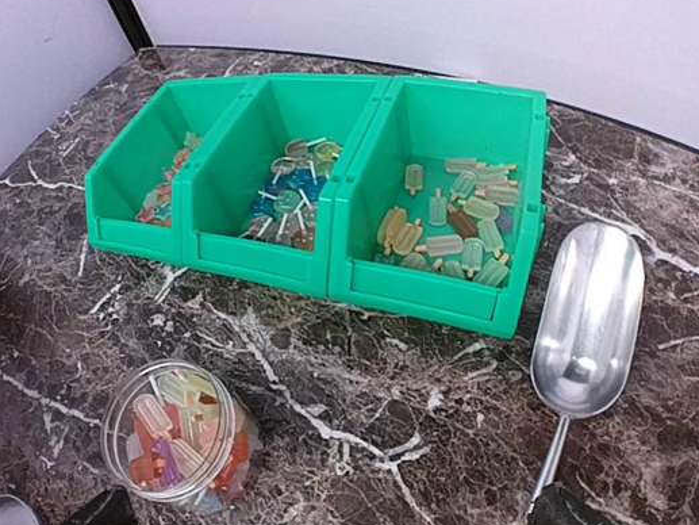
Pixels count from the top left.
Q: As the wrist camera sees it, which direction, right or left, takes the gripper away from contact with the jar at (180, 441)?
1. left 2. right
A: 2
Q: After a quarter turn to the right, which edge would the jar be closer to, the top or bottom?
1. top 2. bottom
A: 1
